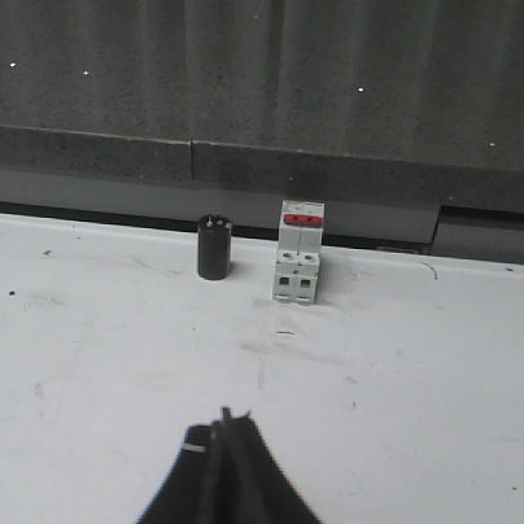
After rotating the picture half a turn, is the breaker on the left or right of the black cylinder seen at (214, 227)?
left
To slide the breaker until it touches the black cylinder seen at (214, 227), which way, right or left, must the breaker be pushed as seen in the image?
left
